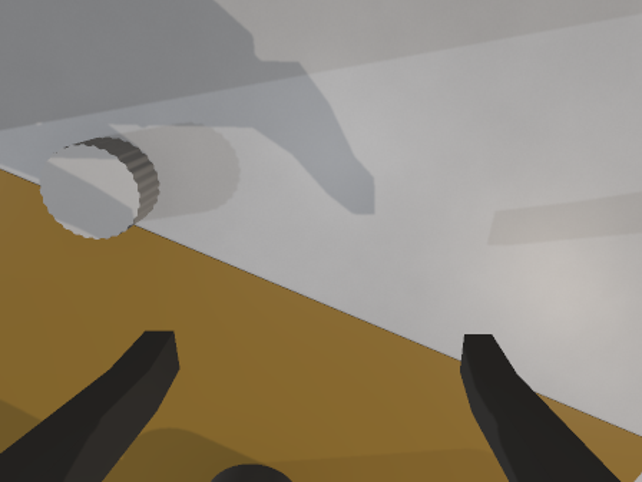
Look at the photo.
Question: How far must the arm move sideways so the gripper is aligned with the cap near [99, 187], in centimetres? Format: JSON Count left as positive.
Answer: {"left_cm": 7.8}

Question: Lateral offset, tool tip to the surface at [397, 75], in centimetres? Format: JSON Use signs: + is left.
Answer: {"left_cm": -2.5}

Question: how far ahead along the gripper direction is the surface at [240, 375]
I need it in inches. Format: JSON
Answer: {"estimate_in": 2.1}

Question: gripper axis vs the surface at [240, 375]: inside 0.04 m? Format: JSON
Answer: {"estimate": false}

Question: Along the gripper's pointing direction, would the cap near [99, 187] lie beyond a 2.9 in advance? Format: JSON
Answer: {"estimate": false}

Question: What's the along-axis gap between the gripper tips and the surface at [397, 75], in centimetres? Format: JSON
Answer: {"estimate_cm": 6.1}

